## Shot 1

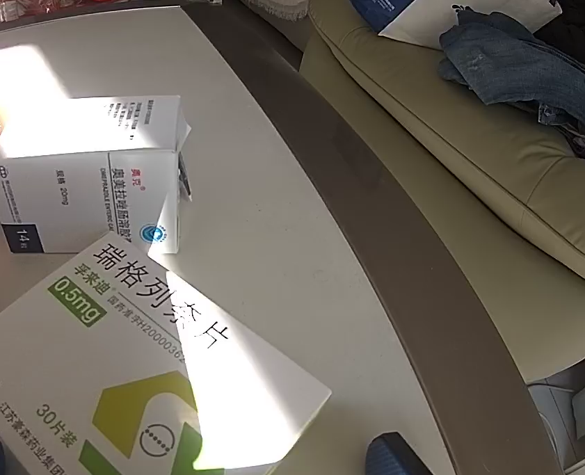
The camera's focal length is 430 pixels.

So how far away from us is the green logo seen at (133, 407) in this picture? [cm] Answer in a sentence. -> Seen from the camera, the green logo seen at (133, 407) lies at a depth of 8.9 centimetres.
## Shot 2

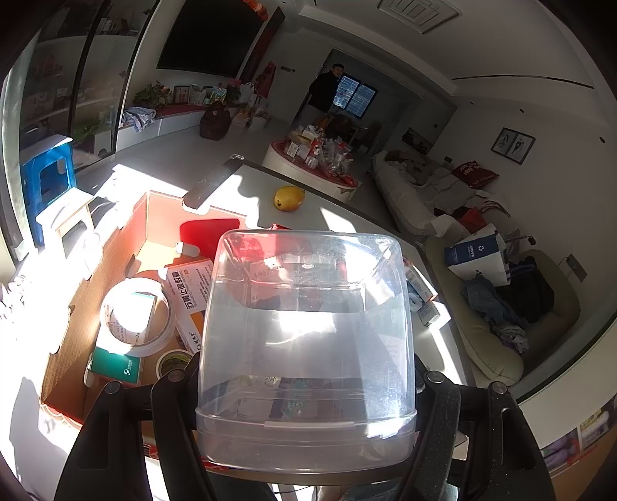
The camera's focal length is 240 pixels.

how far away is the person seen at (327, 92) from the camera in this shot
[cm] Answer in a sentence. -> Judging by eye, the person seen at (327, 92) is 271.1 centimetres from the camera.
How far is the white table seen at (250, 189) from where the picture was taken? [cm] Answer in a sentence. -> Seen from the camera, the white table seen at (250, 189) lies at a depth of 55.5 centimetres.
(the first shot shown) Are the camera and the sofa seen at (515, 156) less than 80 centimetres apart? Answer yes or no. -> yes
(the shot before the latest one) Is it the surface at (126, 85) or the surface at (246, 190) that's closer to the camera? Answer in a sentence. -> Looking at the surface at (126, 85) and the surface at (246, 190), the camera sits closer to the surface at (246, 190).
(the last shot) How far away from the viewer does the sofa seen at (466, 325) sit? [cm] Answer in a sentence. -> The sofa seen at (466, 325) sits 79.4 centimetres from the camera.
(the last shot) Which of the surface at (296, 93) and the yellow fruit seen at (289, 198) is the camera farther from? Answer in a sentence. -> When the surface at (296, 93) and the yellow fruit seen at (289, 198) are compared by camera distance, the farther is the surface at (296, 93).
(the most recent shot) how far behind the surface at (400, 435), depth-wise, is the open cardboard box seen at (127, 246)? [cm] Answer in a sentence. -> The camera's distance to the open cardboard box seen at (127, 246) is greater than its distance to the surface at (400, 435) by 17.3 centimetres.
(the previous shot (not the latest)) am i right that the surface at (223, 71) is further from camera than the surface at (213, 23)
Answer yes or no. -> no
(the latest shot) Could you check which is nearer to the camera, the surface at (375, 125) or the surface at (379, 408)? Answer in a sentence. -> Of the surface at (379, 408) and the surface at (375, 125), the one nearer the lens is the surface at (379, 408).
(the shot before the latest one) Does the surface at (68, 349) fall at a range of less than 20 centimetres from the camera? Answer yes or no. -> yes
